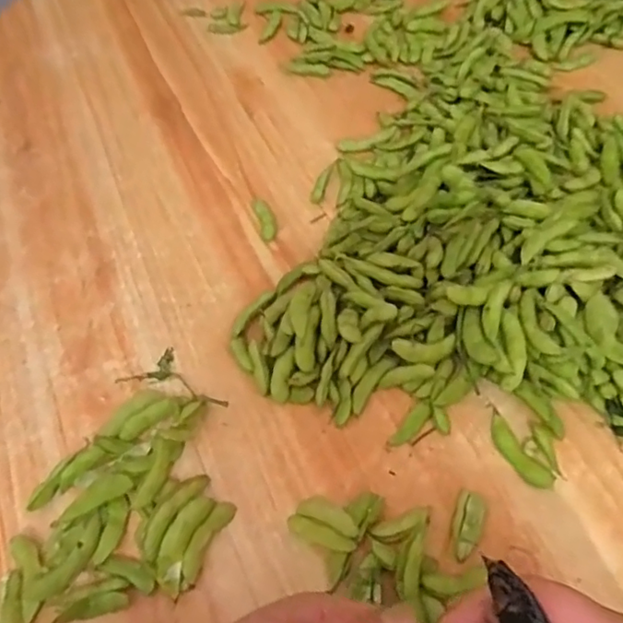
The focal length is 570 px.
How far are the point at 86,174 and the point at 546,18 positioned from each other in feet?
1.628

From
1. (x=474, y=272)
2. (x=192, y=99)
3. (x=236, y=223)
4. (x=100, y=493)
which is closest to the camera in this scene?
(x=100, y=493)

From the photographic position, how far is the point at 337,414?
394 mm

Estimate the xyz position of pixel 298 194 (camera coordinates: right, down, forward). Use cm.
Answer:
(-1.2, -10.4, 51.4)

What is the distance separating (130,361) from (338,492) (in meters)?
0.185

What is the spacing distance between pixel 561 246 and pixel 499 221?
0.159ft

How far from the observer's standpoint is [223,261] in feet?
1.580

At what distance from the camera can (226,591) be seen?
1.123 feet

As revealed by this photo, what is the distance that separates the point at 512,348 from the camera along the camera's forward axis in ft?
1.233

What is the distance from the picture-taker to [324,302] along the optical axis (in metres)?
0.404

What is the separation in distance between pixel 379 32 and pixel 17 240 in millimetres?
432

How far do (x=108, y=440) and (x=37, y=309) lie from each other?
14.7cm

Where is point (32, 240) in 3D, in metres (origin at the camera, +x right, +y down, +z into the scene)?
(-0.247, -0.062, 0.509)

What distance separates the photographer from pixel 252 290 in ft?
1.513

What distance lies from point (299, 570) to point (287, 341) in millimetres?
147

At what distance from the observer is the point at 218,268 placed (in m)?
0.477

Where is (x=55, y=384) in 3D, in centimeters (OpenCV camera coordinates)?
(-19.1, 5.5, 43.0)

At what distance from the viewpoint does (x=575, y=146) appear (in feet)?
1.622

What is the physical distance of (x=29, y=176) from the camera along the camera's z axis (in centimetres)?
55.8

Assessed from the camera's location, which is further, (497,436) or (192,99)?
(192,99)

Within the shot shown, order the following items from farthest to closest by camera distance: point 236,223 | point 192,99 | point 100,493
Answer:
point 192,99 → point 236,223 → point 100,493

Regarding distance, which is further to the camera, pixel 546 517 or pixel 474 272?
pixel 474 272
